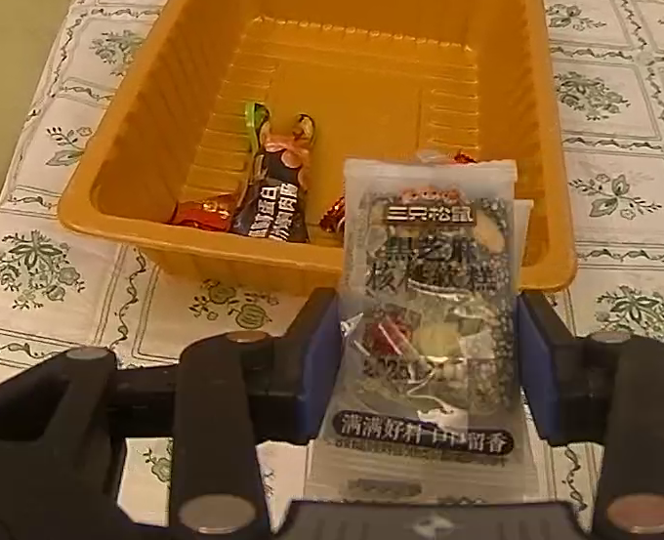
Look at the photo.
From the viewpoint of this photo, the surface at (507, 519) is 6.5 cm away.
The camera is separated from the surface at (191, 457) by 7.7 cm.
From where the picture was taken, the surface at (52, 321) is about 33.0 cm away.
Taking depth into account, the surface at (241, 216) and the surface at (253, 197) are 1.3 cm apart.
